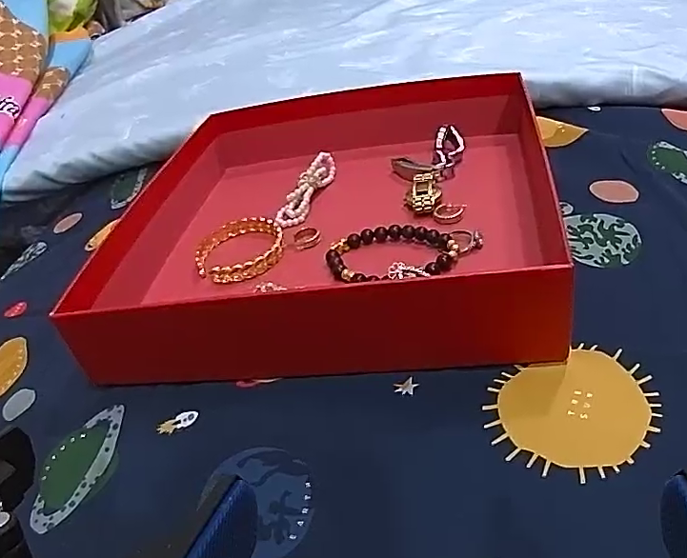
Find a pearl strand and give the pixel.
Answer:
[309, 189]

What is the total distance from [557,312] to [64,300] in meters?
0.233

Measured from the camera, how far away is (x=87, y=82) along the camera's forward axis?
743mm

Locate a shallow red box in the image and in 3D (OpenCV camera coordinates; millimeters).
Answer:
[323,336], at (-8, 24, 245)

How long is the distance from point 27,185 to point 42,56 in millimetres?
307

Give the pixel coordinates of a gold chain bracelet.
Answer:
(242, 252)

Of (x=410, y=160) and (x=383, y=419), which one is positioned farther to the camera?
(x=410, y=160)

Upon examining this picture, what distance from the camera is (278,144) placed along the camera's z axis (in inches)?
17.86

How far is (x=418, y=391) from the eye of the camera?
24.2cm

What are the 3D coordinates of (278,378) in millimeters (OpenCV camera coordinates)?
(-30, 45, 267)

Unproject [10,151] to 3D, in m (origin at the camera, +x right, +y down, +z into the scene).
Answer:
(-0.367, -0.141, 0.560)

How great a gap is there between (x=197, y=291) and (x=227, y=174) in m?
0.150

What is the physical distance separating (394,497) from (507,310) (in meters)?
0.084

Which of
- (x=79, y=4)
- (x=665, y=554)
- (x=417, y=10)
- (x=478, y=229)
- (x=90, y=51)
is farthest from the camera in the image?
(x=79, y=4)

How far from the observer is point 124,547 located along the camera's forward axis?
214mm

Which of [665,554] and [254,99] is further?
[254,99]

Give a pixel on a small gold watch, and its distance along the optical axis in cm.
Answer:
(425, 184), 35.8 cm

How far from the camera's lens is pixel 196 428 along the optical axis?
25.5 centimetres

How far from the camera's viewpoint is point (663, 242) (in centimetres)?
28.4

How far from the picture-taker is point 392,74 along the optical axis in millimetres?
474

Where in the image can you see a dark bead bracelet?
(394, 252)

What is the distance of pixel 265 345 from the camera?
254 millimetres
